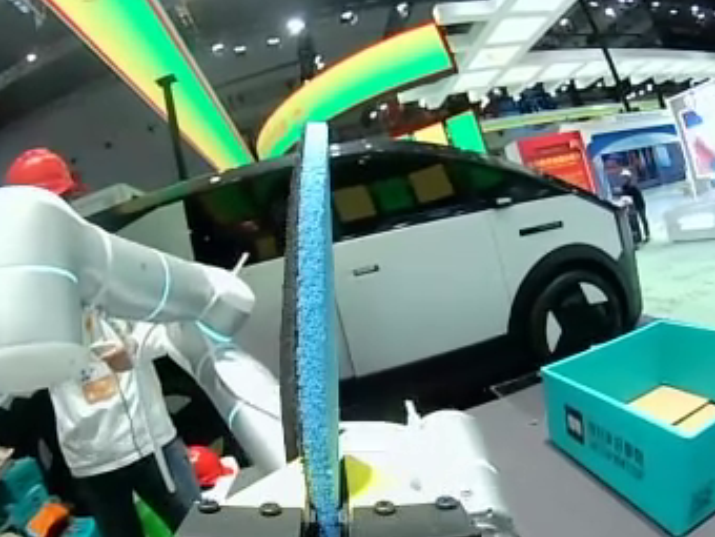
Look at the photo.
**Question:** From the camera's point of view, how much farther is the spot at pixel (636,62) than the spot at pixel (501,314)? [centimeters] A rough figure will do. Don't use digits.
**Answer:** four hundred five centimetres

**Question:** Work out how much farther the spot at pixel (51,28) lies from the camera than the spot at pixel (162,215) does. [centimeters] A rough figure will do. Don't use digits.
**Answer:** one hundred seventy-eight centimetres

**Question:** From this vantage point, how far off is the spot at pixel (648,476)? [centimeters] A rough figure will do. Don't use digits.
**Answer:** forty-one centimetres

**Question:** In terms of distance from the camera, by what margin does the spot at pixel (556,45) exceed the spot at pixel (165,89)? [centimeters] A rough figure will do. Don't use digits.
**Answer:** ninety-seven centimetres

